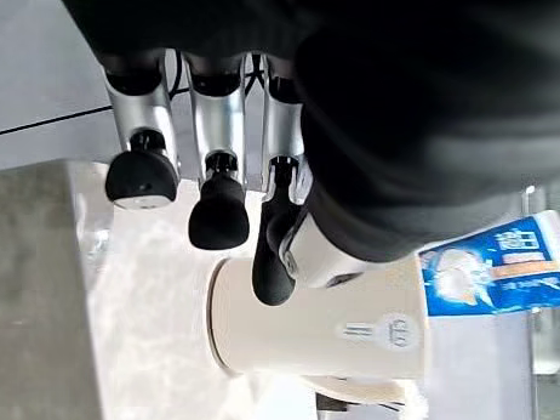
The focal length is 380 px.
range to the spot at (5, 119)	75.6 cm
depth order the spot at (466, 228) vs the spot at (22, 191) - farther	the spot at (22, 191)
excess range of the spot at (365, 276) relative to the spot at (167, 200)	7.8 cm
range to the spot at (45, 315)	18.1 cm
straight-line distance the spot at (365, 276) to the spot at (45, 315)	17.0 cm
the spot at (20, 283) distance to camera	17.1 cm
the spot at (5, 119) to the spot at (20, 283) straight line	74.4 cm
